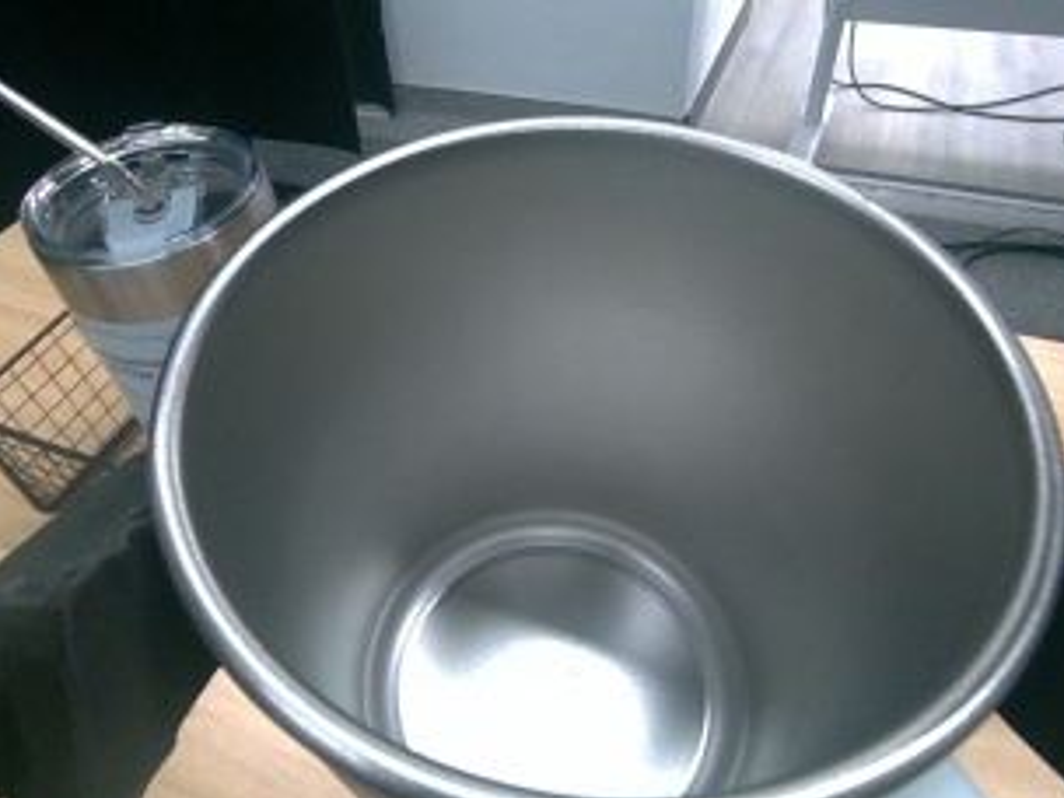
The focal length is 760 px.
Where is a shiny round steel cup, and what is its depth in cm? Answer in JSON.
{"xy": [607, 449], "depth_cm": 12.0}
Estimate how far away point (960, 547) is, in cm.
7.6
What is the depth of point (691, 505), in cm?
11.6
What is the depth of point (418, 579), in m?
0.121
